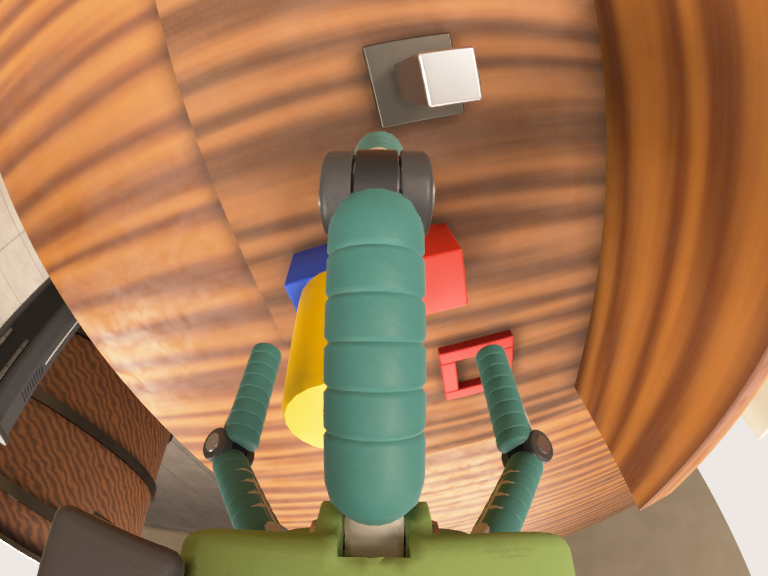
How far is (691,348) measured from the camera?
0.617 ft

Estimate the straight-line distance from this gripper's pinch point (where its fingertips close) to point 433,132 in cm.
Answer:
16.2

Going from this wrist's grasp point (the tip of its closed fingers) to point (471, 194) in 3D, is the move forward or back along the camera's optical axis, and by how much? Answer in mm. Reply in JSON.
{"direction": "forward", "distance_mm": 132}

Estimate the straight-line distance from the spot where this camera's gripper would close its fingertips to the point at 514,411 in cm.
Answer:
6.7

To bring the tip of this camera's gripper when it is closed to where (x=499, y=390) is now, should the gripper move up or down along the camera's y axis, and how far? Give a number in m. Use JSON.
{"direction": "down", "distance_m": 0.035}

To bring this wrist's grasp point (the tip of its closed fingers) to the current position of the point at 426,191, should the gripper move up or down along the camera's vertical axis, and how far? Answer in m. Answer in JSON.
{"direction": "up", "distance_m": 0.019}

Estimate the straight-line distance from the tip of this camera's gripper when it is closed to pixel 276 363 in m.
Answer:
0.052

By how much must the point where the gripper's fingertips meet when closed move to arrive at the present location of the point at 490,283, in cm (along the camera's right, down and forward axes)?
(10.1, -1.0, 18.1)

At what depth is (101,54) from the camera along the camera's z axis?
6.86 inches

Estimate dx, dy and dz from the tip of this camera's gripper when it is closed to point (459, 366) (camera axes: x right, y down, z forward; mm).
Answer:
(85, 81, 238)

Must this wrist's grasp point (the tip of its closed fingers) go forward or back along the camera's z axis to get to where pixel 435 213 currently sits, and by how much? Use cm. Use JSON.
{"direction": "forward", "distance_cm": 13.8}

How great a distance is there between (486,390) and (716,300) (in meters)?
0.186

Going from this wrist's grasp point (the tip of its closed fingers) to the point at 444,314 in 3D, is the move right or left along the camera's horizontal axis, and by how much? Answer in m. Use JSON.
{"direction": "right", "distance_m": 0.060}

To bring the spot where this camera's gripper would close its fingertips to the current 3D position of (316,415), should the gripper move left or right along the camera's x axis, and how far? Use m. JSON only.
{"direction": "left", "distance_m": 0.032}

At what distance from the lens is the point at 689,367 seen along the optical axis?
0.628 ft

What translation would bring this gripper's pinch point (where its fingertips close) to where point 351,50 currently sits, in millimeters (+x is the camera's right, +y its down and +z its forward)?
(-20, -167, 65)

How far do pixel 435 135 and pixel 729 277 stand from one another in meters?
0.230

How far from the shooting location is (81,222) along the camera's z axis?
0.826 feet

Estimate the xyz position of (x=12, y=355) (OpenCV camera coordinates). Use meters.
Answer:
(-0.794, 0.144, 0.424)

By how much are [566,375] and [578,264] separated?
175 millimetres
